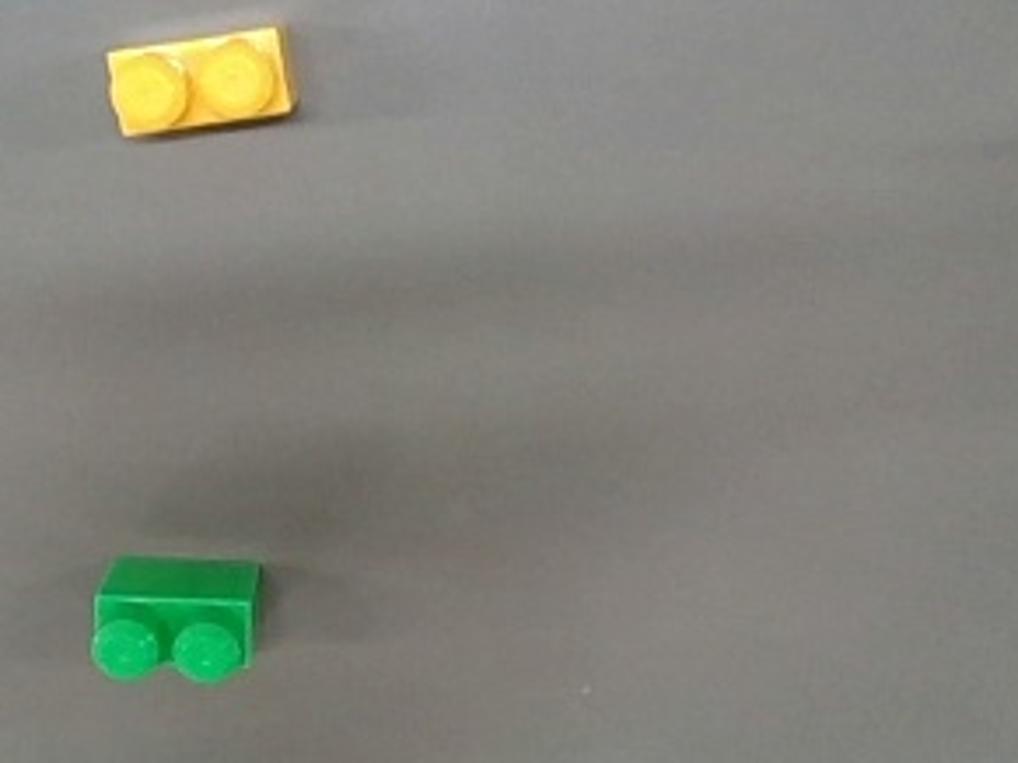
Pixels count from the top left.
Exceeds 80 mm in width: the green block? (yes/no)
no
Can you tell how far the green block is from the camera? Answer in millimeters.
536
